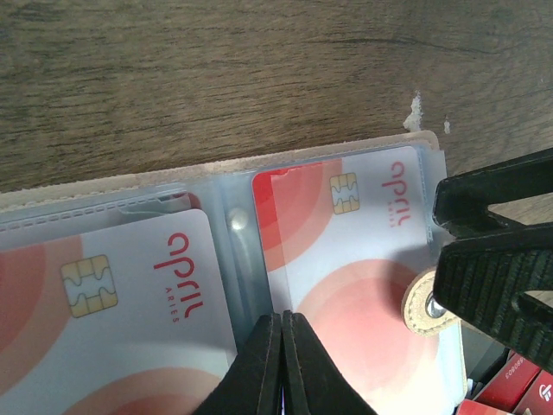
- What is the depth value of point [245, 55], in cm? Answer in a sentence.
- Point [245, 55] is at a depth of 9.4 centimeters.
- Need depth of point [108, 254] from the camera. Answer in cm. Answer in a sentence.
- From where the picture was taken, point [108, 254] is about 7.1 centimeters away.
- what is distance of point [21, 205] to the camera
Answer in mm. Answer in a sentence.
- The distance from the camera to point [21, 205] is 73 millimeters.
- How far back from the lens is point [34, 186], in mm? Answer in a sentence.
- Point [34, 186] appears at a camera distance of 75 millimeters.
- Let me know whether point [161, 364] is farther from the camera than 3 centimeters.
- Yes.
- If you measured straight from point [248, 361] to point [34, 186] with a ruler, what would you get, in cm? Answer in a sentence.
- As the crow flies, point [248, 361] to point [34, 186] is 6.1 centimeters.
